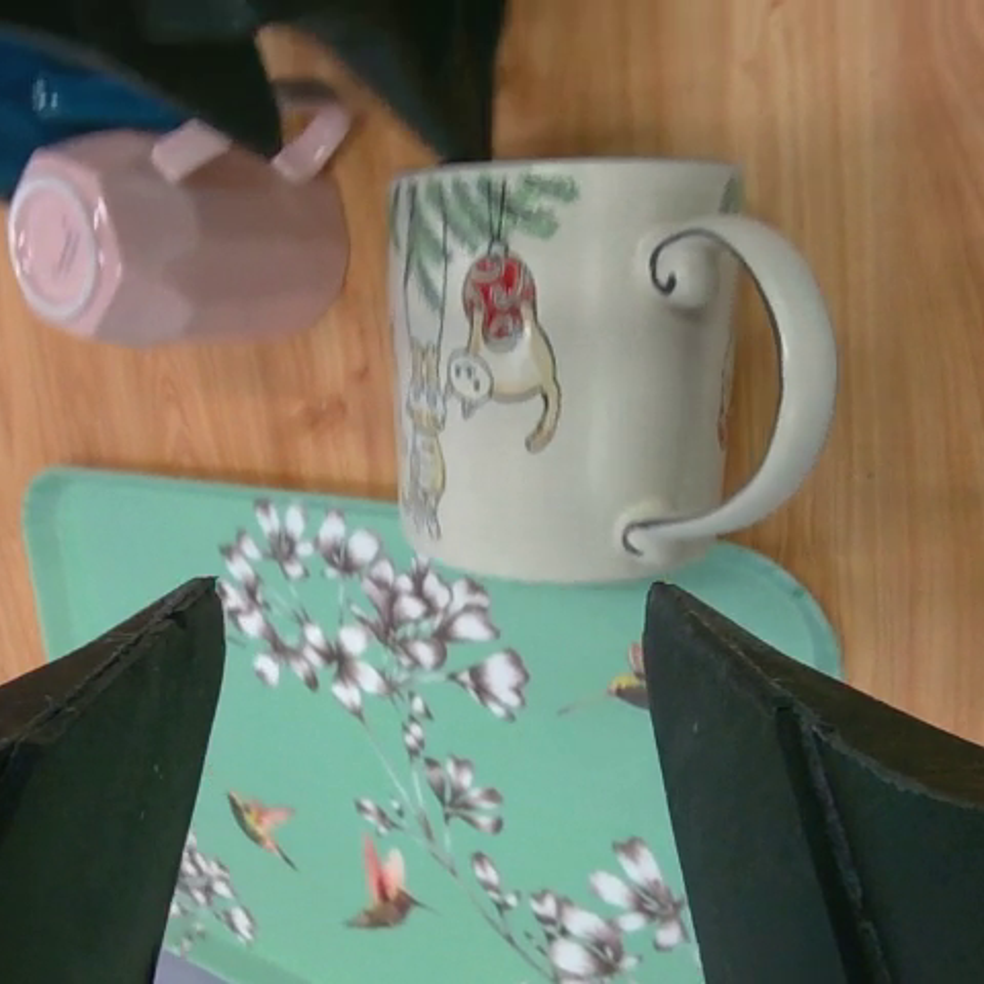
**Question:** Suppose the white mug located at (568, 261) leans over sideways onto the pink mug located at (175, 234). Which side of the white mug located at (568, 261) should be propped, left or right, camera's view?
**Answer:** Left

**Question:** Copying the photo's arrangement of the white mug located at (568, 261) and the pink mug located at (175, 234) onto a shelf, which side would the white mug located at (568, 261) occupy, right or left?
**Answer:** Right

